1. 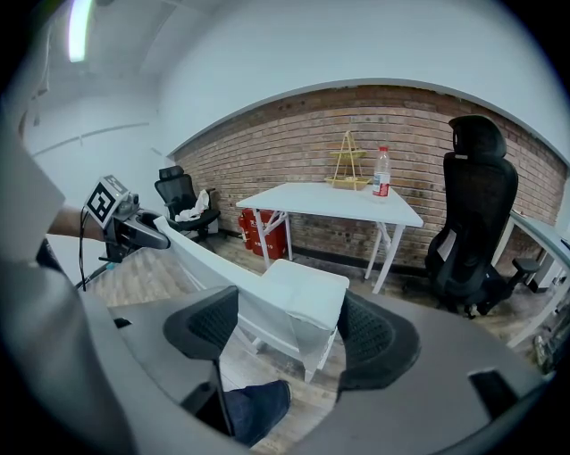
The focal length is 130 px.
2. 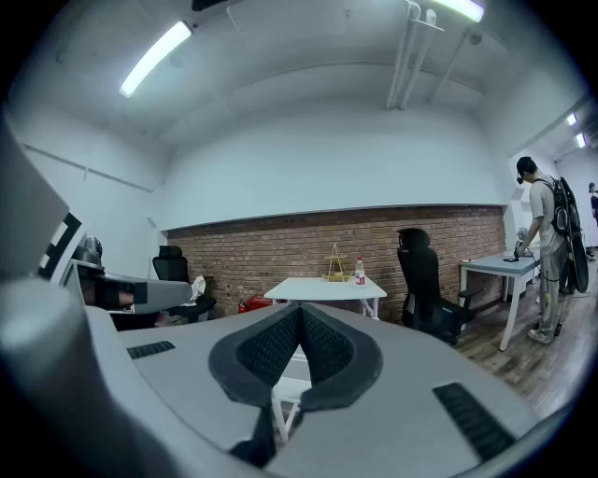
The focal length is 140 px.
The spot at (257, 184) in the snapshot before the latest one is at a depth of 129.6 centimeters.
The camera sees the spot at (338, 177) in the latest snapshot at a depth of 134.5 centimeters.
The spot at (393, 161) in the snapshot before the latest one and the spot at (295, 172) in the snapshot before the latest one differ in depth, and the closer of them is the spot at (393, 161) in the snapshot before the latest one.
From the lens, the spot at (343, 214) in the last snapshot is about 143.8 centimeters away.
